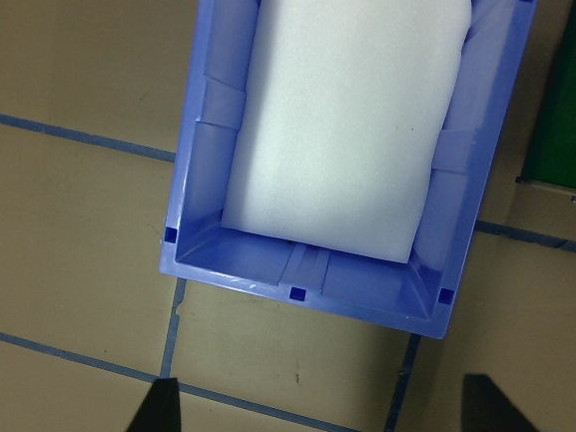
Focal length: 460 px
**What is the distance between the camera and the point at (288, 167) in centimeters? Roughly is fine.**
41

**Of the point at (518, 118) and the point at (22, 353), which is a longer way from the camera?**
point at (22, 353)

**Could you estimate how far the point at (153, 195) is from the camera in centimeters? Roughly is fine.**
46

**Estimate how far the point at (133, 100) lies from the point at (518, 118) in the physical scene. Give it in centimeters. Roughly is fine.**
36

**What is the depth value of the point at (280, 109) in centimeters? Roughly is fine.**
40

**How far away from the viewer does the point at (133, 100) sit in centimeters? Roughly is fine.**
45

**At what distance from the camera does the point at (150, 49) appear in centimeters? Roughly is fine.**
44

